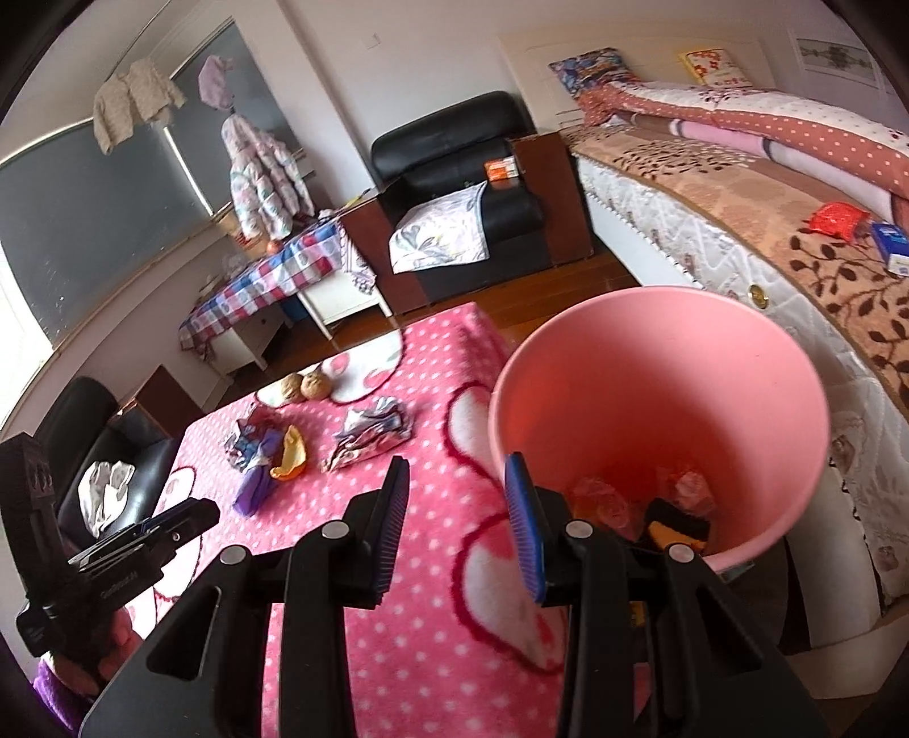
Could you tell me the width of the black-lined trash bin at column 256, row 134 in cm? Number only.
Not in frame
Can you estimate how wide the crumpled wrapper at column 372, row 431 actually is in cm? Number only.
4.2
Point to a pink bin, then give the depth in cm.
column 653, row 397, 29.1 centimeters
